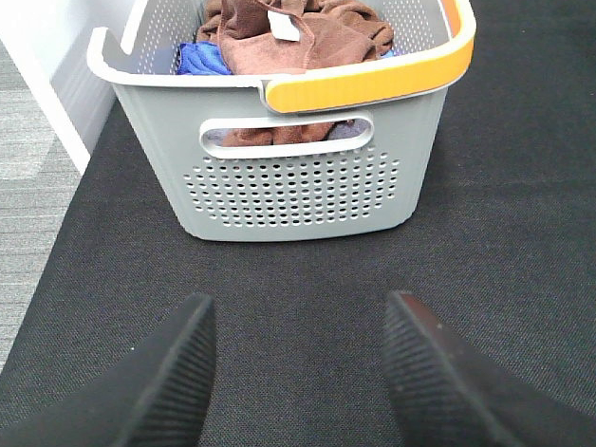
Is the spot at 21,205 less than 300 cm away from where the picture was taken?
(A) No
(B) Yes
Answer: B
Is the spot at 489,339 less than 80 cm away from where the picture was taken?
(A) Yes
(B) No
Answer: A
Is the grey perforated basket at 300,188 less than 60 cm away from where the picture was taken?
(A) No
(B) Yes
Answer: B
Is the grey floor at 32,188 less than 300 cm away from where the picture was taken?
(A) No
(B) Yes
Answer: B
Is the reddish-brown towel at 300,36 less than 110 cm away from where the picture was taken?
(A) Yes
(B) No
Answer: A
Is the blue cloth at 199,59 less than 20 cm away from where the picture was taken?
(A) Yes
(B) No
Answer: B
